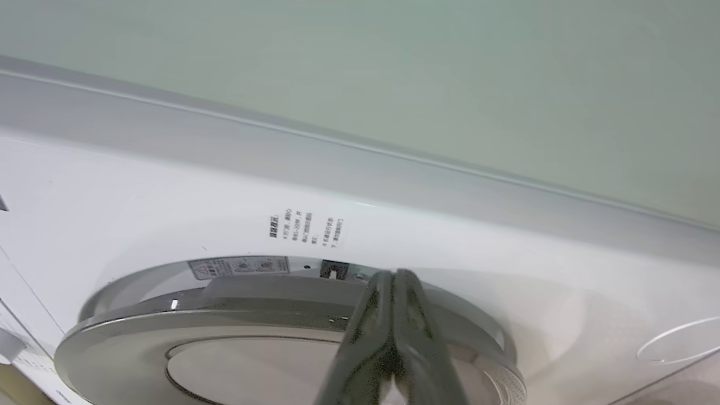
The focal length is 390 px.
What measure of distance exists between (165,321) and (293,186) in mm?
147

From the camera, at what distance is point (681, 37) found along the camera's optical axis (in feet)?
0.665

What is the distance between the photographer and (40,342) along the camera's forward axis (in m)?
0.439

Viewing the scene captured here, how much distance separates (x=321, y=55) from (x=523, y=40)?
0.108m

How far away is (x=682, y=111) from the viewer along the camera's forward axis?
0.230m

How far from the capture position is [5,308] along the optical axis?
1.277 feet

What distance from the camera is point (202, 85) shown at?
23.8 cm

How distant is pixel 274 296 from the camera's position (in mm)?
275

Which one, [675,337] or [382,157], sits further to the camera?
[675,337]

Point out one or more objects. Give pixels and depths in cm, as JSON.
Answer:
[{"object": "pale green cabinet", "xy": [438, 53], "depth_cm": 21.8}]

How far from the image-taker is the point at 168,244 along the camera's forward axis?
1.006ft

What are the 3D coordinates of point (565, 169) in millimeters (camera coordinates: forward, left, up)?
(264, -143, 23)

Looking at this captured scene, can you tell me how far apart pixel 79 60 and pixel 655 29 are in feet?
1.016

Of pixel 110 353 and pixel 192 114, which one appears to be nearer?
pixel 192 114

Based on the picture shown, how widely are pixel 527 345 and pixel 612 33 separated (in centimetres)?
32.1

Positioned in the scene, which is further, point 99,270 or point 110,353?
point 110,353

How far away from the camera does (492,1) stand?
7.86 inches

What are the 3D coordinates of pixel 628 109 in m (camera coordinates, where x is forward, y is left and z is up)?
(0.231, -0.164, 0.058)
